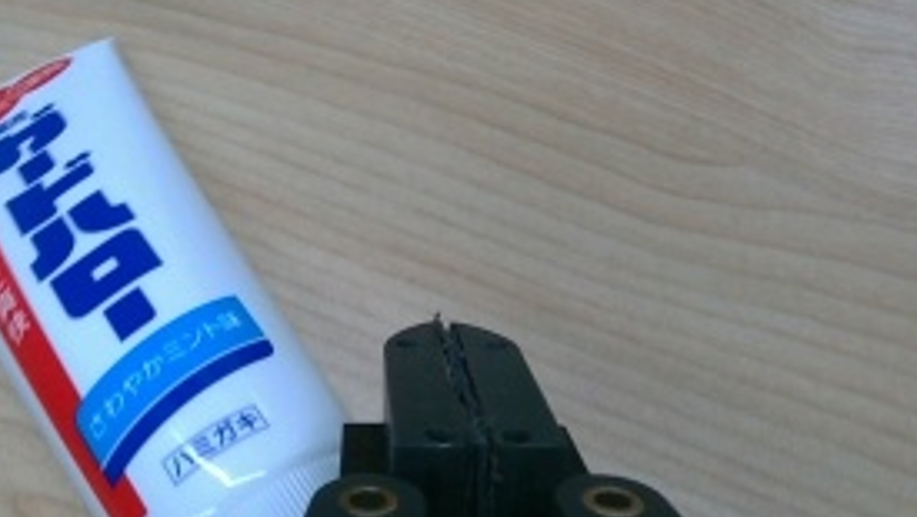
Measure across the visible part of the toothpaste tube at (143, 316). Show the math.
Physical size ≈ 4.8 cm
Edges: (21, 394), (238, 257)
Apparent size = √((238 − 21)² + (394 − 257)²) = 257 px
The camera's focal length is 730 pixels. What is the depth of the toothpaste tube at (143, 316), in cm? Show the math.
Depth = focal length × physical size / apparent size = 730 × 4.8 / 257 = 13.6 cm
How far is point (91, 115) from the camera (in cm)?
15.3
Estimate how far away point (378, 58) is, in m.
0.178
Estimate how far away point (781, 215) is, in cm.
15.7
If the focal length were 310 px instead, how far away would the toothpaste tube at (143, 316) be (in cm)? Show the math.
Depth = focal length × physical size / apparent size = 310 × 4.8 / 257 = 5.8 cm
